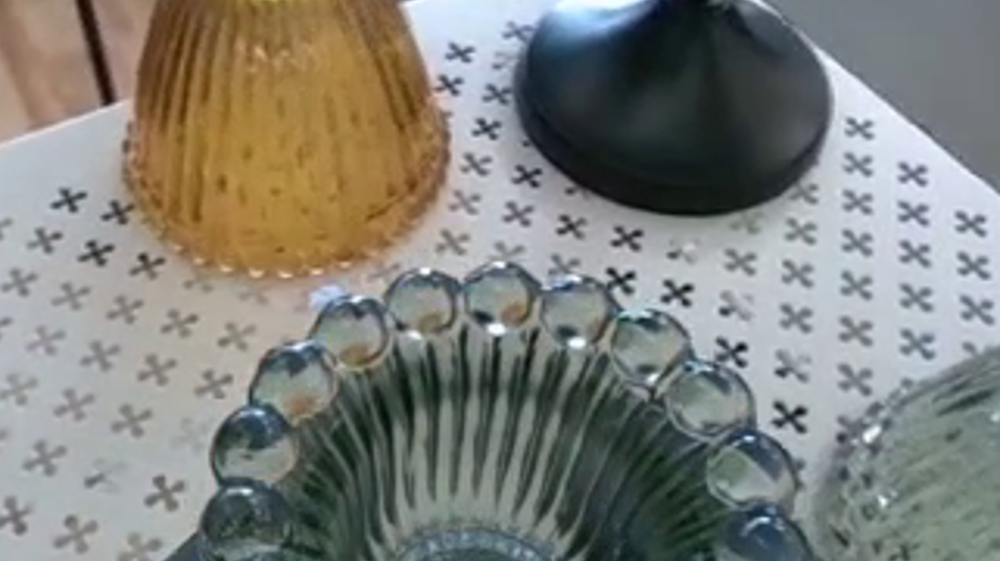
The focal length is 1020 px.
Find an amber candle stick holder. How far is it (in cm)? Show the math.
Position in the image: (291, 132)
Opposite edges: (151, 24), (406, 24)
Apparent size = 406 - 151 = 255 px
True size ~ 4.8 cm
Depth = focal length * true size / apparent size = 1020 * 4.8 / 255 = 19.2 cm
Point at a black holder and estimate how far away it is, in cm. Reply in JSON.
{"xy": [671, 82], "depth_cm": 20.7}
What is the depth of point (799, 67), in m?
0.22
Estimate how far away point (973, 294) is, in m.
0.20
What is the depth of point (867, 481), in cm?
16.6
